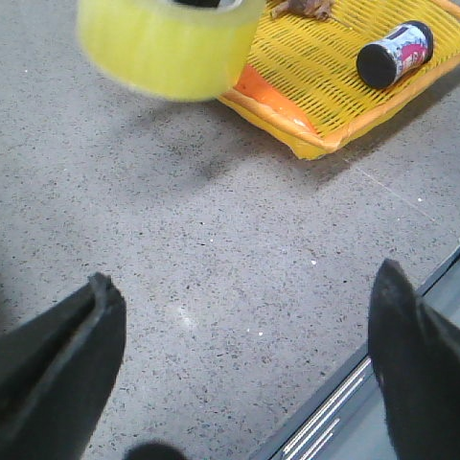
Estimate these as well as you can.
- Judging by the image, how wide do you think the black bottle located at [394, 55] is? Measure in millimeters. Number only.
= 42
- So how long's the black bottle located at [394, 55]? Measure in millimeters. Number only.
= 87
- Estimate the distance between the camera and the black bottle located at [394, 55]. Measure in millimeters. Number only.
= 461
